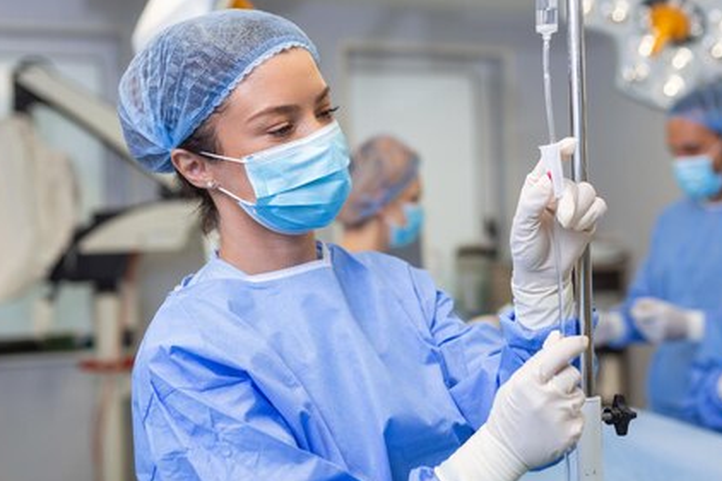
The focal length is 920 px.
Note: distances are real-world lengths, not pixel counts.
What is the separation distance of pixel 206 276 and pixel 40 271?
8.89ft

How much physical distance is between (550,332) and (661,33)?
60.2 inches

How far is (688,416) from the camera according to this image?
2216mm

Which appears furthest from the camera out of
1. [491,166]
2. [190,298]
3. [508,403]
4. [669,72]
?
[491,166]

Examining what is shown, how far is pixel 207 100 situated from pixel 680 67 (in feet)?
5.59

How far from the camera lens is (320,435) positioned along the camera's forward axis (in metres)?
1.02

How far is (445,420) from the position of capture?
1098 millimetres

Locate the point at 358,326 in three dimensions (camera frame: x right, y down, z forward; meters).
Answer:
(0.00, 0.10, 1.12)

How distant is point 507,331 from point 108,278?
256 centimetres

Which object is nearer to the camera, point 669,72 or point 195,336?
point 195,336

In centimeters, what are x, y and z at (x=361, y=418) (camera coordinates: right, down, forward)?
(0, 21, 106)

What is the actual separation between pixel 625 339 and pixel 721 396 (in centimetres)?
65

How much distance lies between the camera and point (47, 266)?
143 inches

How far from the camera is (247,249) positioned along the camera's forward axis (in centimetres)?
115

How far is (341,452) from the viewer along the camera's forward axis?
104cm

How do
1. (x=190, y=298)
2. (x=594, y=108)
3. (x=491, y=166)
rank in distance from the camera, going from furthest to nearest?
(x=491, y=166) → (x=594, y=108) → (x=190, y=298)

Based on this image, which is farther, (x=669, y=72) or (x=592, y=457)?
(x=669, y=72)

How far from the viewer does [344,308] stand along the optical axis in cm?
112

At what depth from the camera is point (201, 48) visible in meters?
1.09

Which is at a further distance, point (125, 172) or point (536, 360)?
point (125, 172)

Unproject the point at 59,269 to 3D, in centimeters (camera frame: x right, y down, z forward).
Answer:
(-117, 11, 357)

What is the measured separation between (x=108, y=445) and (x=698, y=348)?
2.13 metres

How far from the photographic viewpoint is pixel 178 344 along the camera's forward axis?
3.27 feet
